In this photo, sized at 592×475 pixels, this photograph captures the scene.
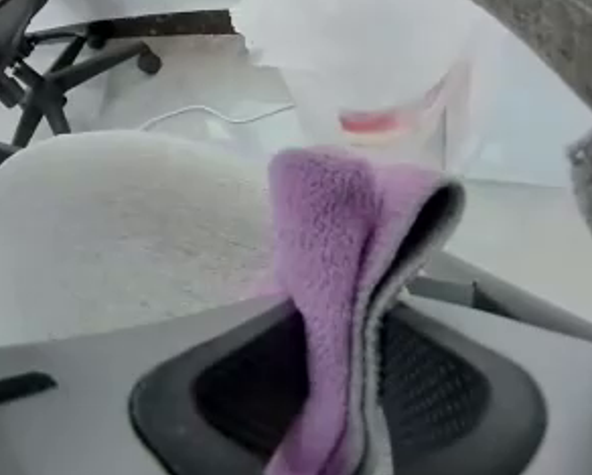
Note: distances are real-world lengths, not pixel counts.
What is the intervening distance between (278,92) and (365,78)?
46.0 centimetres

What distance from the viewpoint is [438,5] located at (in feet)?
0.731

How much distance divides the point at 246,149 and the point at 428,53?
0.505 m

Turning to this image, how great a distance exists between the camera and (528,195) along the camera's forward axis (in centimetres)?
50.9

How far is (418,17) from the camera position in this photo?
23.5 cm

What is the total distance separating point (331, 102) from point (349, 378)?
0.340 m

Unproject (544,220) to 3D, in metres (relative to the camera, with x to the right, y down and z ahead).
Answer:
(0.488, -0.006, 0.498)

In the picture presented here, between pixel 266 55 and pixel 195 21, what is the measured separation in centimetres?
67.1

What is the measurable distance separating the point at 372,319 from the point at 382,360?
1.7 centimetres

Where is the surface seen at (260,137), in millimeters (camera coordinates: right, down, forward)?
(-89, -234, 703)

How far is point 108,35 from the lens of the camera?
2.980ft

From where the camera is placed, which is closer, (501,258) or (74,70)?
(501,258)

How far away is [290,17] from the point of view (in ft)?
0.829

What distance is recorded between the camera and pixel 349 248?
92 millimetres

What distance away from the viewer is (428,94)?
13.52 inches

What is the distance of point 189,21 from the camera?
2.484 feet

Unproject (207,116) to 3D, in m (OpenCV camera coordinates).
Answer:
(-0.238, -0.302, 0.748)

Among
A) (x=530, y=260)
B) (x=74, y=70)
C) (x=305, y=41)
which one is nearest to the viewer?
(x=305, y=41)

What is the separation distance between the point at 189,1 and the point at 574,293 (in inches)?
45.69

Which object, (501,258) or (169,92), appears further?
(169,92)

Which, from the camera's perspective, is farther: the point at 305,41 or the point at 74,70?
the point at 74,70

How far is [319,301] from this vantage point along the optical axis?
97 millimetres

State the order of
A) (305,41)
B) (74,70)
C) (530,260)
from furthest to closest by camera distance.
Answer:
(74,70), (530,260), (305,41)
